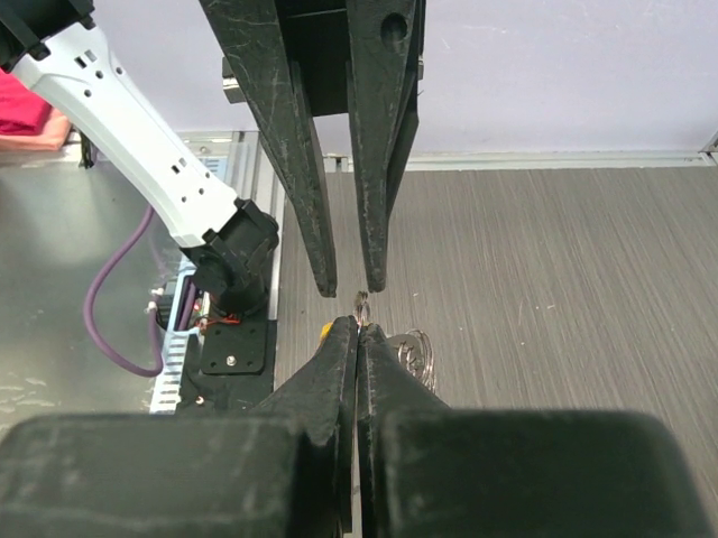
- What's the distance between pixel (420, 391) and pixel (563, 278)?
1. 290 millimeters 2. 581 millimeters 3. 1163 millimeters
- 2
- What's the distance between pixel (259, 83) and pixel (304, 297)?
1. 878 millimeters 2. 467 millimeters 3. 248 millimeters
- 2
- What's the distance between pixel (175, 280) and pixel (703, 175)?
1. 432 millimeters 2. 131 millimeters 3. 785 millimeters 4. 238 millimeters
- 3
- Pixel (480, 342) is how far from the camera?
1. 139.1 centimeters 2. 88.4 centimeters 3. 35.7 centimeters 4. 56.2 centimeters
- 4
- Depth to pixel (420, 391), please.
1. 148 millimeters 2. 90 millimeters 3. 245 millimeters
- 2
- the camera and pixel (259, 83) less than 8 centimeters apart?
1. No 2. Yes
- 1
